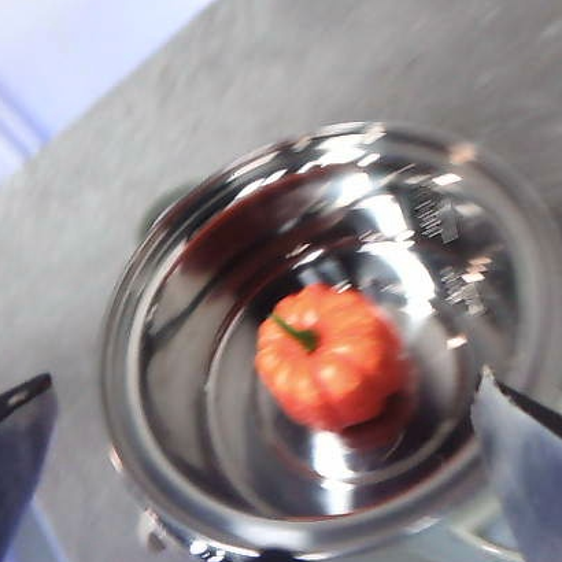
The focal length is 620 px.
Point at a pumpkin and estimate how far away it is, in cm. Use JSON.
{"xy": [331, 357], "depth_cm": 31.3}
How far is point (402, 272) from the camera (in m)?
0.392
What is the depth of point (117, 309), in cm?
35.0
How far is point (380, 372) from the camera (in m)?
0.314
